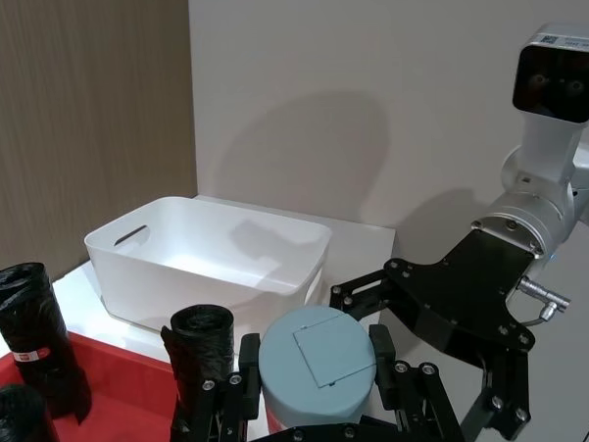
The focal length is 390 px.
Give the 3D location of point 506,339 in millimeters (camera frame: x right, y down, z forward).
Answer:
(107, 60, 193)

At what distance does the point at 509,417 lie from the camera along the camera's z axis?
169 mm

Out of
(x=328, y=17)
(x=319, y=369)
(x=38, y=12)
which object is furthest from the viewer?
(x=328, y=17)

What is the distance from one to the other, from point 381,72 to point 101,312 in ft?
2.046

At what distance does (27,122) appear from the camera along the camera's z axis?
1.702 feet

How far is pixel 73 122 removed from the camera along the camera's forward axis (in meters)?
0.587

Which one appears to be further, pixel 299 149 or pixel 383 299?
pixel 299 149

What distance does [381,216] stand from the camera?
2.717 ft

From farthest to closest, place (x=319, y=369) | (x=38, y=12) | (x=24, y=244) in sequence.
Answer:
(x=24, y=244)
(x=38, y=12)
(x=319, y=369)

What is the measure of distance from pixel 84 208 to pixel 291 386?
59.7 cm

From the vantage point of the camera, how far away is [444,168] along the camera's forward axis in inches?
29.57

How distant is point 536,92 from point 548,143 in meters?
0.041

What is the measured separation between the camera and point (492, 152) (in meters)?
0.714

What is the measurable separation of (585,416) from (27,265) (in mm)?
1115

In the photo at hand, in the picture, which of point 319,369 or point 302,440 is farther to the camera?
point 319,369

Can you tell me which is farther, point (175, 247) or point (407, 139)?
point (407, 139)

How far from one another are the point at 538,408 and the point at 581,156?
832mm

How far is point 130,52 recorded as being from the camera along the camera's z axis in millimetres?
671

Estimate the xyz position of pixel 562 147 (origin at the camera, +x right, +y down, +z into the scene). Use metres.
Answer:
(0.163, -0.045, 0.231)

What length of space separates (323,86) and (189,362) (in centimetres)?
62.1

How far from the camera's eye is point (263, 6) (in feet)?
2.444

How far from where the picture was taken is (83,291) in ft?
1.932

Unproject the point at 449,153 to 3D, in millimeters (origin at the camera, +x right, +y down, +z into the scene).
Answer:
(299, -130, 738)
